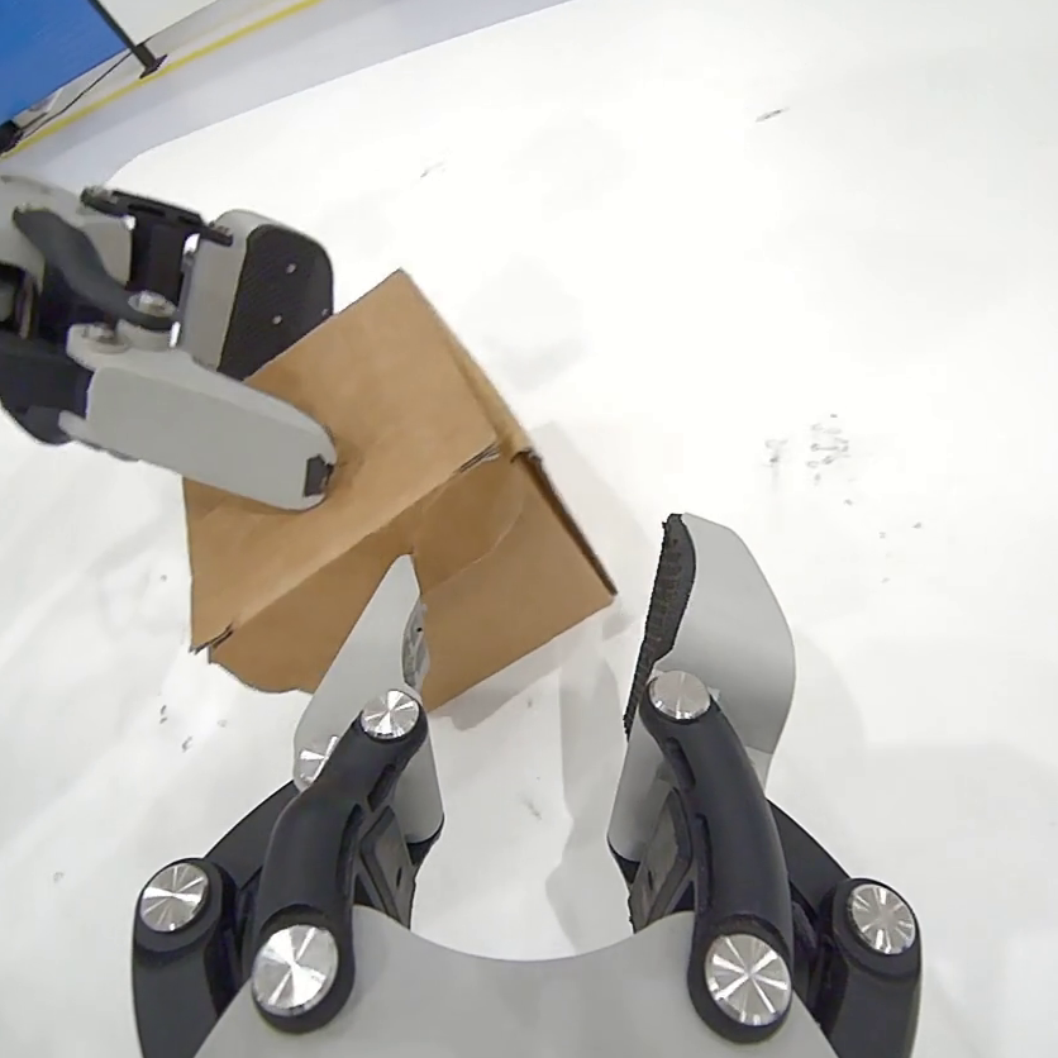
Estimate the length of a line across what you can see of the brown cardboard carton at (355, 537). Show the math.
Real size ~ 8.5 cm
Edge pixels: (196, 647), (519, 426)
Size in the image = sqrt((519 - 196)**2 + (647 - 426)**2) = 391 px
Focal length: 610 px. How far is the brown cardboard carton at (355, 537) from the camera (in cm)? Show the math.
Depth = focal length * real size / size in the image = 610 * 8.5 / 391 = 13.3 cm
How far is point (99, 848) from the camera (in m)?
0.22
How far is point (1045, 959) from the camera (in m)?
0.12
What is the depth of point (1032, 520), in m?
0.15
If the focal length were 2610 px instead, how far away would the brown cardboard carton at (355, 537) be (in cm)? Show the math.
Depth = focal length * real size / size in the image = 2610 * 8.5 / 391 = 56.7 cm
